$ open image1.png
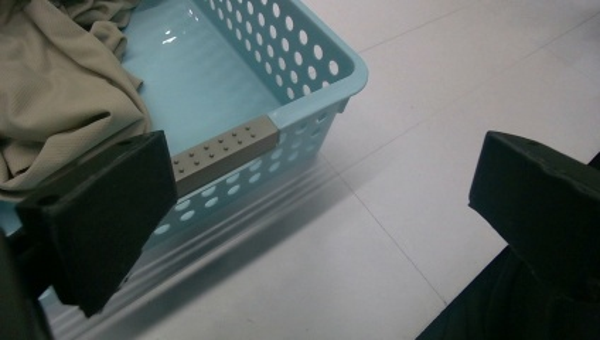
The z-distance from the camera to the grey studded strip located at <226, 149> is 4.9 inches.
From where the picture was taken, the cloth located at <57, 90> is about 7.3 inches away.
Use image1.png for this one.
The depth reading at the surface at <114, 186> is 2.6 inches.
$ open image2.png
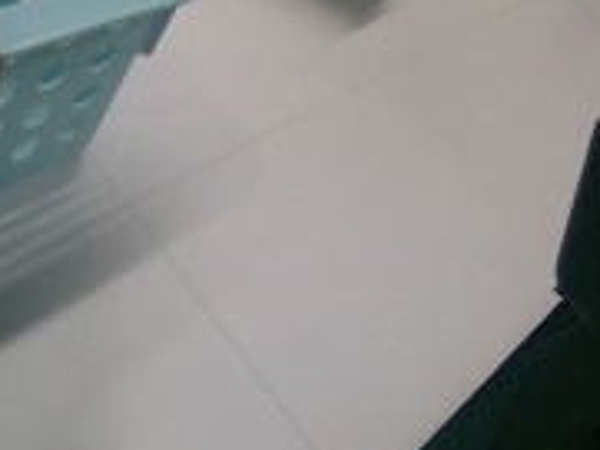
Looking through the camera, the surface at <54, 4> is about 5.2 inches away.
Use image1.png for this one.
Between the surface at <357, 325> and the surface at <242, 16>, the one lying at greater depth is the surface at <242, 16>.
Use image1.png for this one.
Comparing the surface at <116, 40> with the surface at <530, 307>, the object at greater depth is the surface at <116, 40>.
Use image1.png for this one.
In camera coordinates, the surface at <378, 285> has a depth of 7.4 inches.
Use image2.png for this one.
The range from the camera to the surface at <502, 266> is 11.0 inches.
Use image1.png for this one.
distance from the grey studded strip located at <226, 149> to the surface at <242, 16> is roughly 6.2 inches
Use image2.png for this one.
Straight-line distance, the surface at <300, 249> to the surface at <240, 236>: 0.8 inches.
